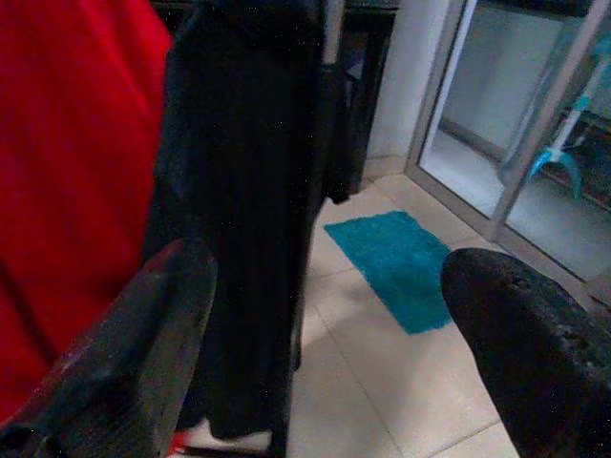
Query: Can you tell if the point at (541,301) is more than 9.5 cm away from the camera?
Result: nope
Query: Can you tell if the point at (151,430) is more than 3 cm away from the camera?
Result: yep
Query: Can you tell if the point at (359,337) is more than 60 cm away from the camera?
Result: yep
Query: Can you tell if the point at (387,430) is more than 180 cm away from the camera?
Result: nope
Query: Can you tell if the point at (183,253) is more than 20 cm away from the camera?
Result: nope
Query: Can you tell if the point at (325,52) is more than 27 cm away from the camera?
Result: yep
